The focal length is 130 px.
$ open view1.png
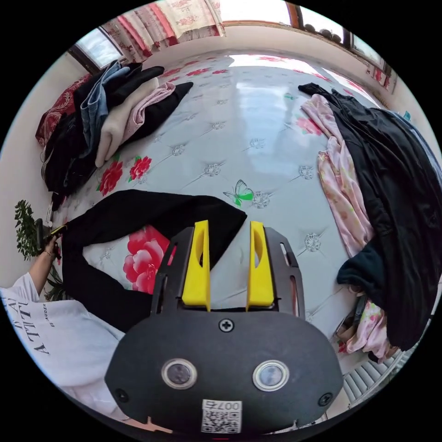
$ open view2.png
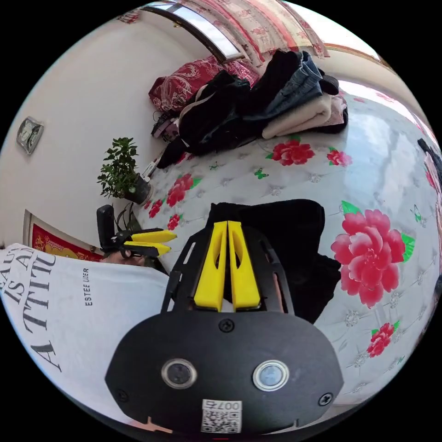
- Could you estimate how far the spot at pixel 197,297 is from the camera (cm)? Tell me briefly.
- Approximately 6.0 cm.
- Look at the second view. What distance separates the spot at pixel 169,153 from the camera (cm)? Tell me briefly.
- Depth: 84.3 cm.
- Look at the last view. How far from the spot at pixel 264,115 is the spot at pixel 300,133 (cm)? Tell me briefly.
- About 15.6 cm.
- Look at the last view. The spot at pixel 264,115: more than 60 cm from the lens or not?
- No
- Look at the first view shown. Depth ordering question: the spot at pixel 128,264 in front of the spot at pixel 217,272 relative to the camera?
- No
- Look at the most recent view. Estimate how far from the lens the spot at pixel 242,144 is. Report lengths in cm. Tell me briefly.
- 51.2 cm.
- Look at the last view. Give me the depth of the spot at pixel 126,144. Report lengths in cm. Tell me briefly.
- Roughly 59.3 cm.
